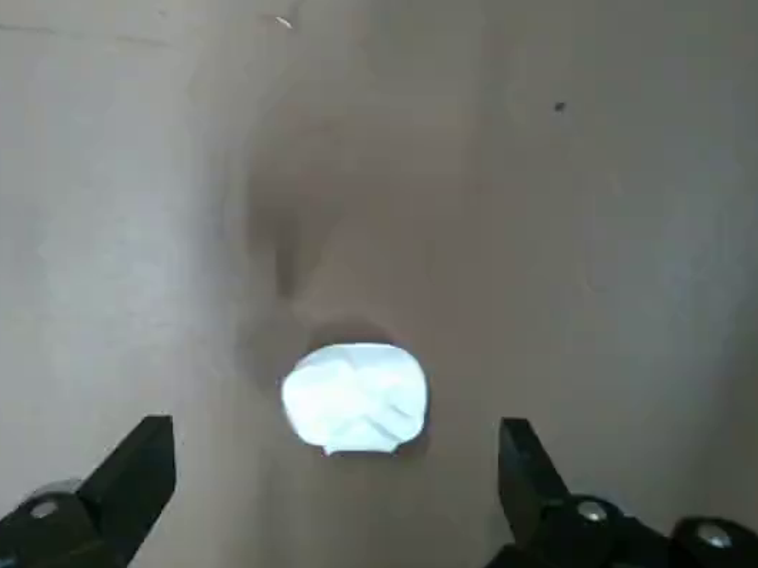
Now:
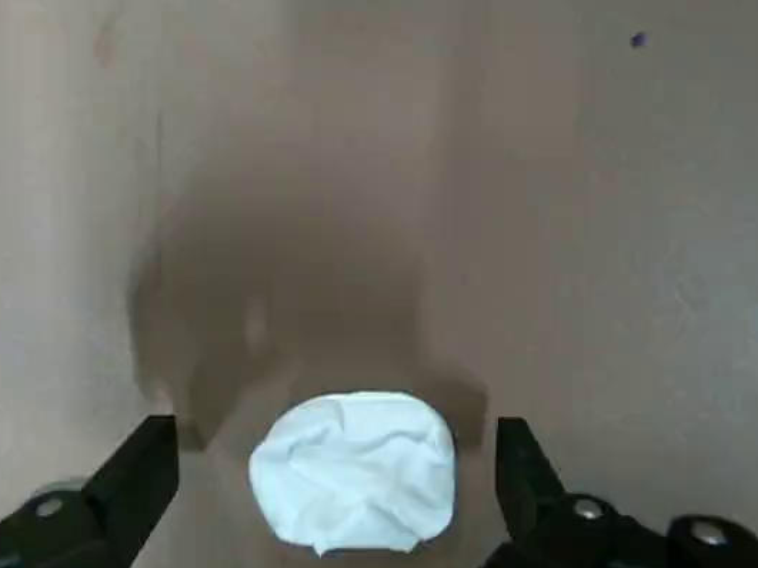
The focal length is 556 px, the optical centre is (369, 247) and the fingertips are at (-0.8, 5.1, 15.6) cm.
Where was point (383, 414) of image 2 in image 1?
[377, 358]
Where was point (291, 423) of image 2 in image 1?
[312, 361]
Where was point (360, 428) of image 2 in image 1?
[360, 367]
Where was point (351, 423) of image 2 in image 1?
[354, 363]
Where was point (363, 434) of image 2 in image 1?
[362, 371]
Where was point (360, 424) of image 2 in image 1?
[360, 364]
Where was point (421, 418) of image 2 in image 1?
[404, 361]
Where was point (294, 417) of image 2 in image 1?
[314, 358]
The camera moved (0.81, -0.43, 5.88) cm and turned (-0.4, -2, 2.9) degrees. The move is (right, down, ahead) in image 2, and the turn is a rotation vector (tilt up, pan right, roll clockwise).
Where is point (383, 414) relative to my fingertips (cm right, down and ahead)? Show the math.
In image 1: (377, 358)
Lens distortion: small
With the camera's turn undone = (377, 358) rotated by (0.4, 2, -2.9) degrees = (402, 353)
Parallax in y = 353 - 414 = -61 px
Pixels from centre = 353 - 247 = 106 px
Depth = (focal length * move down - pixels from centre * move ahead) / parallax = (556 * (-0.43) - 106 * 5.88) / (-61) = (-239.08 - 623.28) / (-61) = -862.36 / (-61) = 14.1 cm
Right of the camera = (x - centre x) * depth / focal length = (383 - 369) * 14.1 / 556 = 0.4 cm
Down from the camera = (y - centre y) * depth / focal length = (414 - 247) * 14.1 / 556 = 4.2 cm
From the fingertips = (right, down, depth) - fingertips = (0.4, 4.2, 14.1) - (-0.8, 5.1, 15.6) = (1.2, -0.9, -1.5) cm
Would the fingertips close on that exact spot? yes
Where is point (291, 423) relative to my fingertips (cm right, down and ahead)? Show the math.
In image 1: (312, 361)
Lens distortion: small
With the camera's turn undone = (312, 361) rotated by (0.4, 2, -2.9) degrees = (337, 359)
Parallax in y = 359 - 423 = -64 px
Pixels from centre = 359 - 247 = 112 px
Depth = (focal length * move down - pixels from centre * move ahead) / parallax = (556 * (-0.43) - 112 * 5.88) / (-64) = (-239.08 - 658.56) / (-64) = -897.64 / (-64) = 14.0 cm
Right of the camera = (x - centre x) * depth / focal length = (291 - 369) * 14.0 / 556 = -2.0 cm
Down from the camera = (y - centre y) * depth / focal length = (423 - 247) * 14.0 / 556 = 4.4 cm
From the fingertips = (right, down, depth) - fingertips = (-2.0, 4.4, 14.0) - (-0.8, 5.1, 15.6) = (-1.2, -0.7, -1.6) cm
Would the fingertips close on that exact spot? yes
